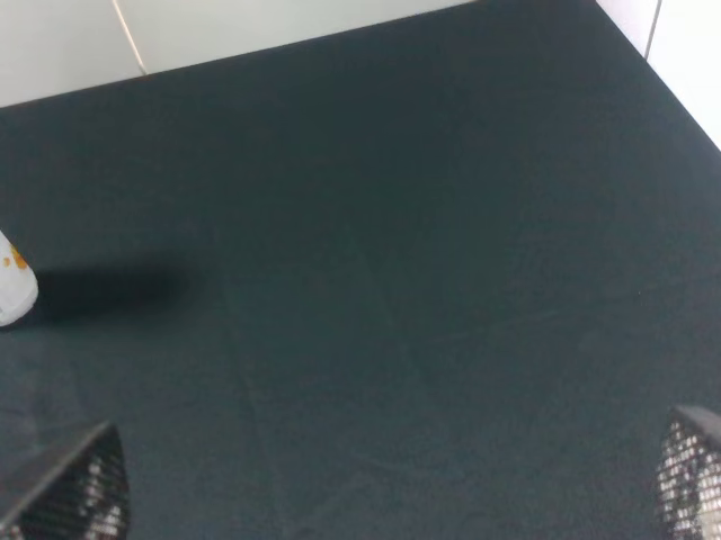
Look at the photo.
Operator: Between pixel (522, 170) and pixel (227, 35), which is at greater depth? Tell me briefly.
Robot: pixel (227, 35)
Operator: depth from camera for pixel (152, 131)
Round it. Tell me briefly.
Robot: 58 cm.
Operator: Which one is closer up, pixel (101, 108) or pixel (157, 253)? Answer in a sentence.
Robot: Pixel (157, 253) is the nearer one.
